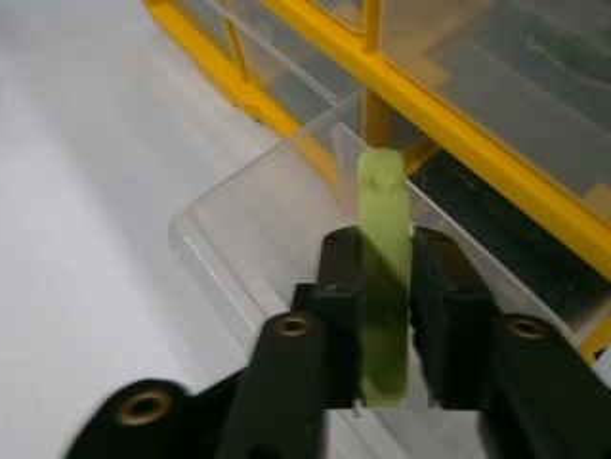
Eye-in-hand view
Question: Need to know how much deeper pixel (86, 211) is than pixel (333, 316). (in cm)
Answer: 21.2 cm.

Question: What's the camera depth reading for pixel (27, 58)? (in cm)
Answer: 36.5 cm.

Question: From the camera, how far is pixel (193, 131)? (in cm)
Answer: 30.6 cm.

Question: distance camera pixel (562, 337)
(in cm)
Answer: 6.3 cm.

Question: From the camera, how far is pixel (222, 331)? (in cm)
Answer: 23.5 cm.

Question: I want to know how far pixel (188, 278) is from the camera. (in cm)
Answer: 25.3 cm.

